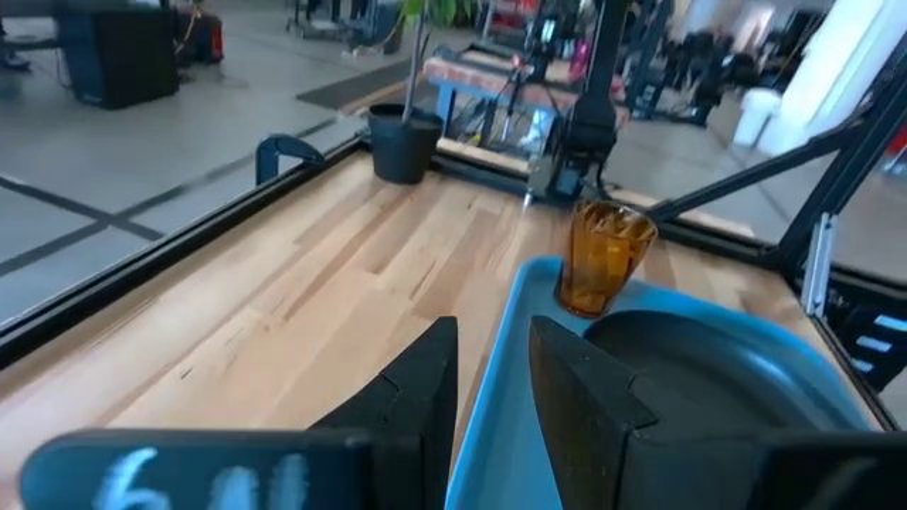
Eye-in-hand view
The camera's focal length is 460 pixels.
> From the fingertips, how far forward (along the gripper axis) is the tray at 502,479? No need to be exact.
16 cm
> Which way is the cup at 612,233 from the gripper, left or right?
right
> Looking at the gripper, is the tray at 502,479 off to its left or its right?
right
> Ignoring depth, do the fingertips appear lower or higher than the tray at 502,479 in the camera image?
higher
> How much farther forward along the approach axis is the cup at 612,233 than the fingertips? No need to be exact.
36 cm
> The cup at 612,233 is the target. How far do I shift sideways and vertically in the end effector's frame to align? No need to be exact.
right 15 cm, down 8 cm
